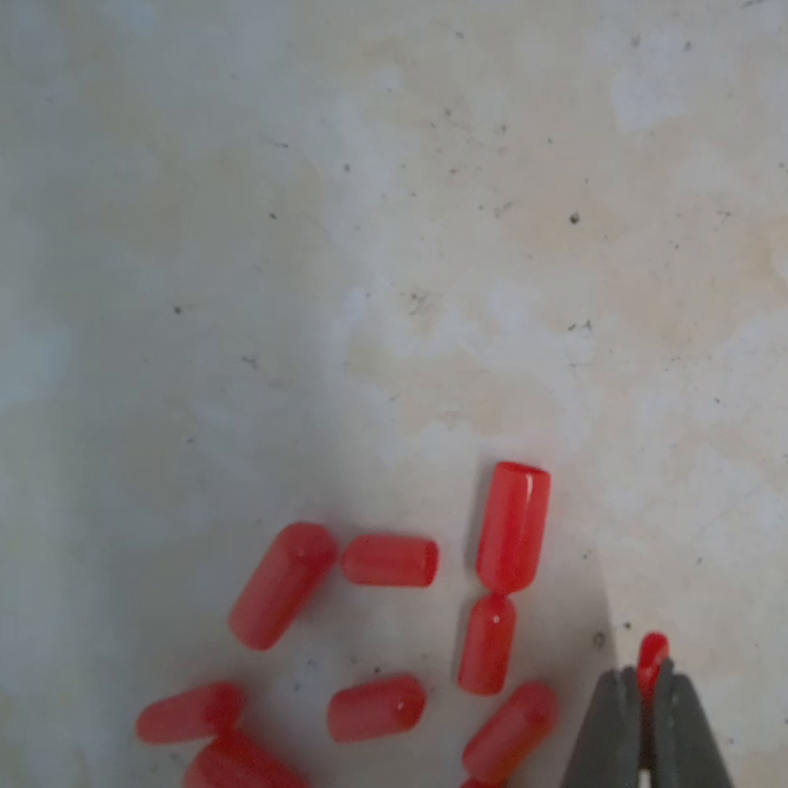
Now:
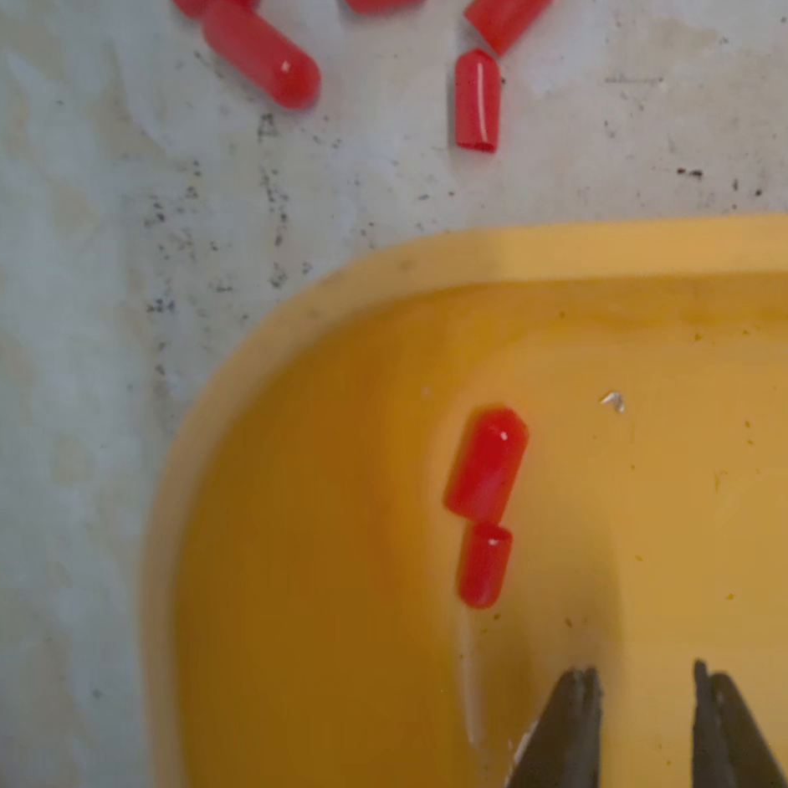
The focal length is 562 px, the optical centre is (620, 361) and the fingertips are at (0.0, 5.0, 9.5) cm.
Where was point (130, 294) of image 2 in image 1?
out of view
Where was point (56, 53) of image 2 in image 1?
[17, 757]
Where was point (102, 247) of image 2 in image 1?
out of view
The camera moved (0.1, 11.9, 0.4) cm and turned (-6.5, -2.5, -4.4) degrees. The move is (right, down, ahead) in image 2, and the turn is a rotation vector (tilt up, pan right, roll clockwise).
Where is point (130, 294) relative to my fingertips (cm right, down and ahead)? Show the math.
In image 1: out of view, so can't triangulate
Depth by eye: about 13.1 cm
Right of the camera = (x - centre x) * depth / focal length = (130 - 620) * 13.1 / 562 = -11.4 cm
Down from the camera = (y - centre y) * depth / focal length = (294 - 361) * 13.1 / 562 = -1.6 cm
From the fingertips = (right, down, depth) - fingertips = (-11.4, -1.6, 13.1) - (0.0, 5.0, 9.5) = (-11.4, -6.6, 3.6) cm
Between the fingers? no
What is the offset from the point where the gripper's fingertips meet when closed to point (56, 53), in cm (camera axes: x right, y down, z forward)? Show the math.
In image 1: (17, 757)
Lens distortion: small
With the camera's turn undone = (17, 757) rotated by (6.5, 2.5, 4.4) degrees = (79, 614)
Disparity in y = 614 - 53 = 561 px
Pixels from centre = 614 - 361 = 253 px
Depth = (focal length * move down - pixels from centre * move ahead) / disparity = (562 * 11.9 - 253 * 0.4) / 561 = (6687.8 - 101.2) / 561 = 6586.6 / 561 = 11.7 cm
Right of the camera: about -11.8 cm
Down from the camera: about -6.0 cm
From the fingertips = (right, down, depth) - fingertips = (-11.8, -6.0, 11.7) - (0.0, 5.0, 9.5) = (-11.8, -11.0, 2.2) cm
Between the fingers? no
